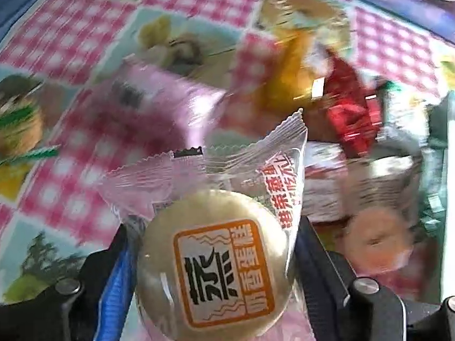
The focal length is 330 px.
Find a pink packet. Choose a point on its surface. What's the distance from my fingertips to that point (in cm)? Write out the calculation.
Where the fingertips would meet: pixel (212, 224), depth: about 13.1 cm
Pink packet: pixel (171, 107), depth: about 24.0 cm
Forward = object depth - fingertip depth = 24.0 - 13.1 = 10.9 cm
Right of the fingertips: about -3.0 cm
Down from the fingertips: about -5.7 cm
Total distance = sqrt(forward^2 + right^2 + down^2) = sqrt(10.9^2 + (-3.0)^2 + (-5.7)^2) = 12.7 cm
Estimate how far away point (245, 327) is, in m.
0.083
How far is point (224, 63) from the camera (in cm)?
31.3
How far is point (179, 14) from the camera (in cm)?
34.2
